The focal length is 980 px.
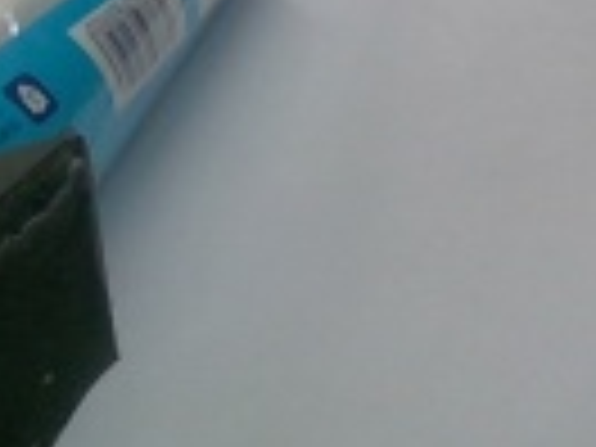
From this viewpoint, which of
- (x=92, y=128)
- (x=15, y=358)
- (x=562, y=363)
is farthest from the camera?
(x=92, y=128)

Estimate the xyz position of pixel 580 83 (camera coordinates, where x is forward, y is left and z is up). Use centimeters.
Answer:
(33.8, -10.1, 5.0)

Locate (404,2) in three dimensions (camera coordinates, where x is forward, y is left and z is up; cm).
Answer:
(40.1, -4.4, 9.2)

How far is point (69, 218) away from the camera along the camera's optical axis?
0.08 m

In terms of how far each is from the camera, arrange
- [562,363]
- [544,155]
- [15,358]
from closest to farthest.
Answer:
[15,358] < [562,363] < [544,155]

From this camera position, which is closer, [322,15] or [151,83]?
[151,83]

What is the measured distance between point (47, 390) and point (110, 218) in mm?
209

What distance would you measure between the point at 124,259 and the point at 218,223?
0.03m

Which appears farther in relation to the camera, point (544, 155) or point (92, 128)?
point (544, 155)

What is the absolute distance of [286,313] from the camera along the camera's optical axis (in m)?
0.25

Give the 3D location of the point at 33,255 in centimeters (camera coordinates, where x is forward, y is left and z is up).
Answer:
(7.8, 1.9, -0.2)

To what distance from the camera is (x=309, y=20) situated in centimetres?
39.1

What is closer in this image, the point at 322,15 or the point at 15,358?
the point at 15,358

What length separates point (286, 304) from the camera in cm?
25.2

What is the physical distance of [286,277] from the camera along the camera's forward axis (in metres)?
0.26

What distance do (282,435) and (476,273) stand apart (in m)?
0.07

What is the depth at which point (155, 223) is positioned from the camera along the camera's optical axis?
284mm

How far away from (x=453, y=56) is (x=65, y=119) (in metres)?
0.16

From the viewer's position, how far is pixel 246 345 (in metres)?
0.24

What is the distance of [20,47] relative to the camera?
0.26 metres

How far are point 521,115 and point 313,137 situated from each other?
0.07m

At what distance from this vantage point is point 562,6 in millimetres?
392

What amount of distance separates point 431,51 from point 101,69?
0.444 ft
